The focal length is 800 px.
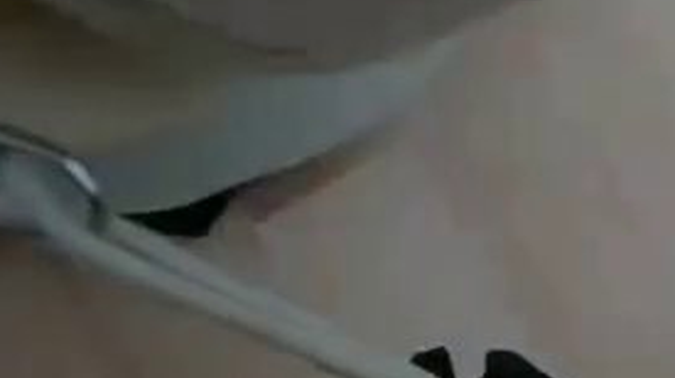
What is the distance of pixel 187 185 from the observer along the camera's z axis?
178mm

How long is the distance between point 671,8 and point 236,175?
14.2 cm

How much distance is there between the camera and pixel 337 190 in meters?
0.197

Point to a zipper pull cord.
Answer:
(192,283)

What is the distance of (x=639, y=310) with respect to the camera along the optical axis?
214 millimetres

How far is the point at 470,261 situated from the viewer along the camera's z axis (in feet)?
0.663

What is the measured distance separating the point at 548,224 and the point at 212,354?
9.4 cm

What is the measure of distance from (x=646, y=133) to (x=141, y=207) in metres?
0.141

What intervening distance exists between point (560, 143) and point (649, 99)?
0.110 ft

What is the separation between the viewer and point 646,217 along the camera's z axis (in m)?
0.220

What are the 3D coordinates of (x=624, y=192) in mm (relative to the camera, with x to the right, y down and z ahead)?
(81, 1, 220)

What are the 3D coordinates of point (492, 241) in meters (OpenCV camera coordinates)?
(0.040, 0.014, 0.205)

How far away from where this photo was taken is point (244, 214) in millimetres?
190

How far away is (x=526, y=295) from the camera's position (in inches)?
8.08

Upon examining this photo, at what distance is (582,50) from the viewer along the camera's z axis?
0.735 feet
